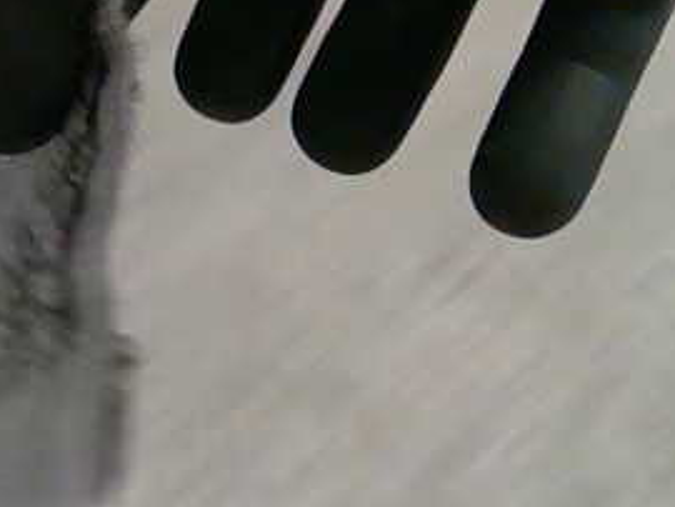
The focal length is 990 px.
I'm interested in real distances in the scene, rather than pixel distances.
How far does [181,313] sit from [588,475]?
0.230 meters

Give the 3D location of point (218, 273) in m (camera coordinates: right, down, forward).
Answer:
(-0.063, 0.010, 0.516)

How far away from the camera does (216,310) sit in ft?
1.687

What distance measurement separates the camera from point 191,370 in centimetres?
51.0

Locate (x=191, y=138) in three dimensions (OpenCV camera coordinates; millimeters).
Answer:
(-78, -61, 518)

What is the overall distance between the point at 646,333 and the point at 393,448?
0.149m

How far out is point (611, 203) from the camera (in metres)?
0.550

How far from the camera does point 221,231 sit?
51.7cm

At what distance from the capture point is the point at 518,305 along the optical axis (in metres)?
0.539

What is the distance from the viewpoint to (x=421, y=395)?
52.7 centimetres

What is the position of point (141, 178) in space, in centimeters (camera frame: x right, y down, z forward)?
(-10.4, -4.0, 51.4)

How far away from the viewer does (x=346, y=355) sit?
523 mm

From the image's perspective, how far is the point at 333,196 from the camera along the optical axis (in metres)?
0.528

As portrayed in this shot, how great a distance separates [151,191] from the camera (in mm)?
514
